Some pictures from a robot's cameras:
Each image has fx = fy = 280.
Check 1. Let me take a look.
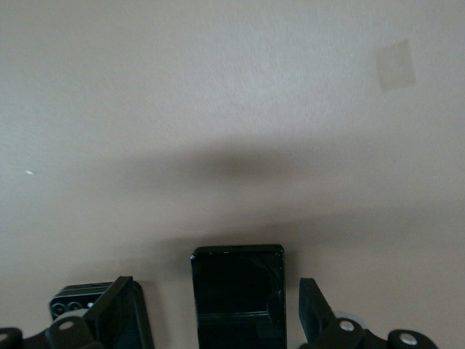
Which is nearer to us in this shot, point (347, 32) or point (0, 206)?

Point (347, 32) sits closer.

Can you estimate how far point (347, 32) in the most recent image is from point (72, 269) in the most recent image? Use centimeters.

Somewhere around 27.6 centimeters.

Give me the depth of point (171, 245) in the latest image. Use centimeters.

Roughly 22.3 centimeters from the viewpoint.

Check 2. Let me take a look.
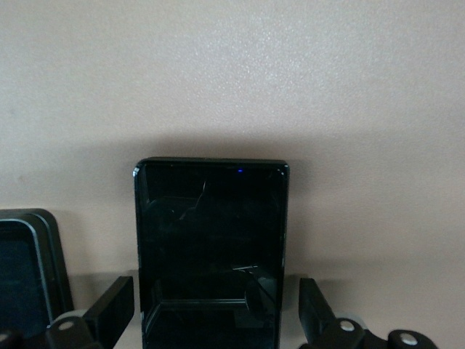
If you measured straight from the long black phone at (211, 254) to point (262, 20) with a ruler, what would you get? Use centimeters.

Somewhere around 10.6 centimeters.

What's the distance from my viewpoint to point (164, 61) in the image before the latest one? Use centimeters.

It's 19.7 centimeters away.

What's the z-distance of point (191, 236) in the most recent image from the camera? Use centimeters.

Its depth is about 12.7 centimeters.

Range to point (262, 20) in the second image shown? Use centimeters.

Approximately 12.2 centimeters.

